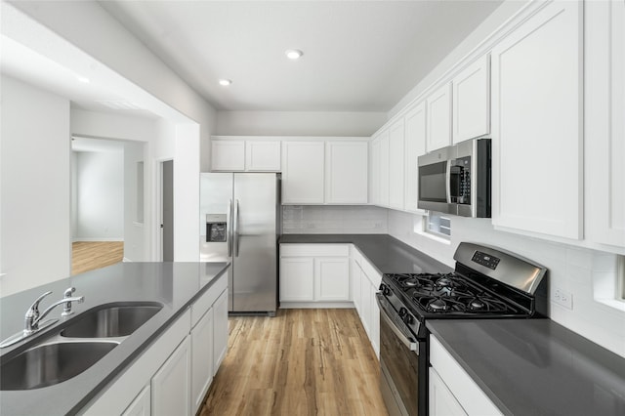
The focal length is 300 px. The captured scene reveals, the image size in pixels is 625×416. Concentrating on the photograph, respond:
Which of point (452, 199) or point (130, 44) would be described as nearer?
point (452, 199)

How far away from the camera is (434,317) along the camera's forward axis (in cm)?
145

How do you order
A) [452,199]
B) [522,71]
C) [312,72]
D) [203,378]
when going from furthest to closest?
[312,72], [203,378], [452,199], [522,71]

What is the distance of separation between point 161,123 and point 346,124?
292 centimetres

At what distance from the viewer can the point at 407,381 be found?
155 centimetres

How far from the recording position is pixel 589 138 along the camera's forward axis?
945mm

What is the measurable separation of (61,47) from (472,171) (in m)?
2.41

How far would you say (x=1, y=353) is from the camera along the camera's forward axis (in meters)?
1.06

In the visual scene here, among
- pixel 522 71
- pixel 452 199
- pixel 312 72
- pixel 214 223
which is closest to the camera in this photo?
pixel 522 71

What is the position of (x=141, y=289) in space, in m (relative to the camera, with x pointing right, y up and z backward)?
(-1.06, -0.50, -1.84)

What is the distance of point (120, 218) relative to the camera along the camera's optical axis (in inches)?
362

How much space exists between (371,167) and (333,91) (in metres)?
1.10

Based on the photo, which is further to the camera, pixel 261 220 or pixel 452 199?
pixel 261 220

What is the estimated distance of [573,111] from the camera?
987mm

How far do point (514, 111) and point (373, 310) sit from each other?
75.1 inches

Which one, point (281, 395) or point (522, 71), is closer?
point (522, 71)

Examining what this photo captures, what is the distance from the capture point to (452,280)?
6.72 ft

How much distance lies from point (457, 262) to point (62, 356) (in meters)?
2.31

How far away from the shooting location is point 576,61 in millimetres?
976

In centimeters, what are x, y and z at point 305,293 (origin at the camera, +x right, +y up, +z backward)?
(-9, -111, -385)

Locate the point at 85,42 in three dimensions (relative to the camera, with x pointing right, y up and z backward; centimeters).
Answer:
(-137, 100, -179)

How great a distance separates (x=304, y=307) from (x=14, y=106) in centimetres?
413

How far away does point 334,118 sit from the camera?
14.5 ft
